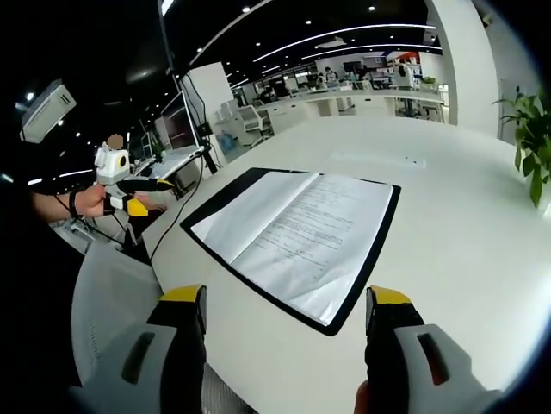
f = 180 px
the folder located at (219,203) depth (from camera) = 492 millimetres
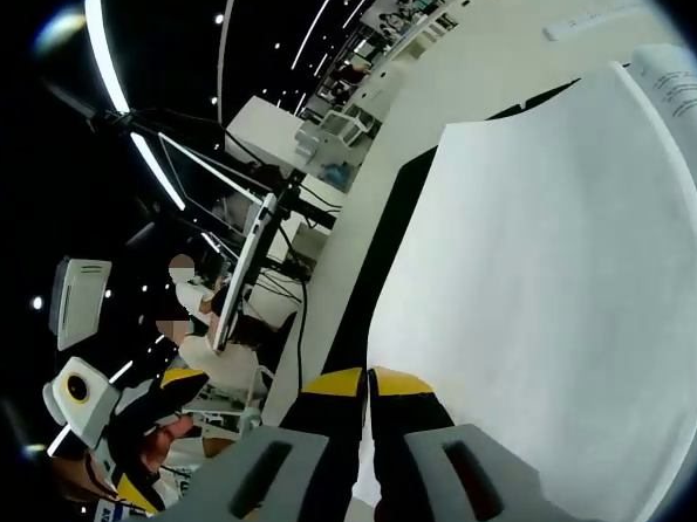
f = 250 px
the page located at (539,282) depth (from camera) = 81 millimetres
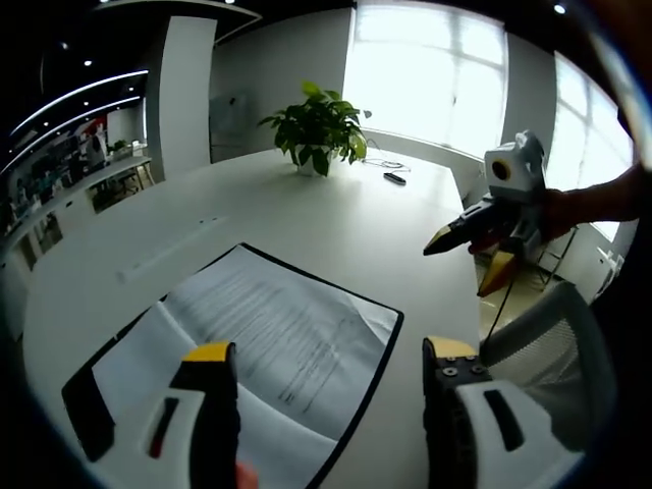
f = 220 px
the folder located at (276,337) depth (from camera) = 232 millimetres
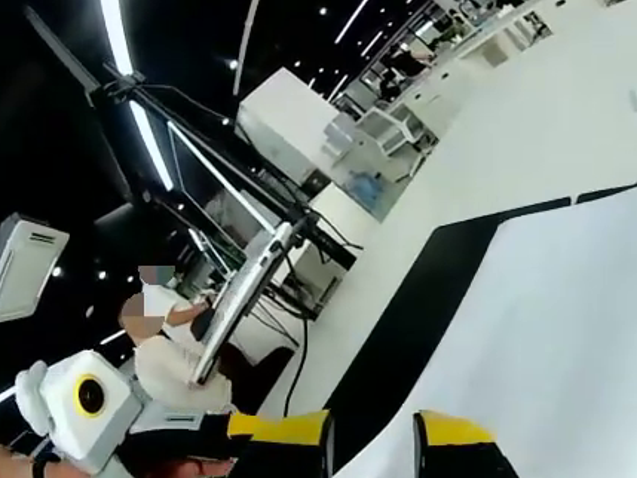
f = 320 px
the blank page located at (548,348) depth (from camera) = 126 millimetres
